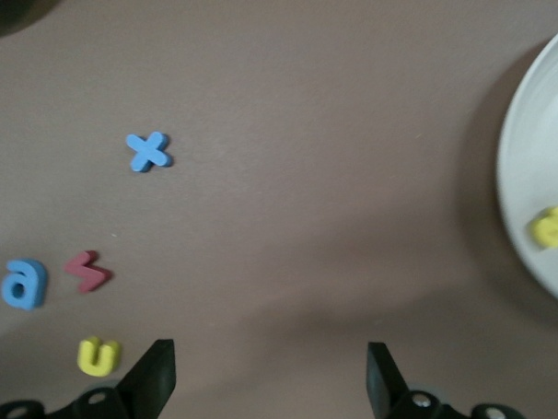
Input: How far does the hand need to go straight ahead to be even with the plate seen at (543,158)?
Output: Roughly 6.3 centimetres.
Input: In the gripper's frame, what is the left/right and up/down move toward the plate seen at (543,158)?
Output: Right: 16.3 centimetres; up: 9.2 centimetres.
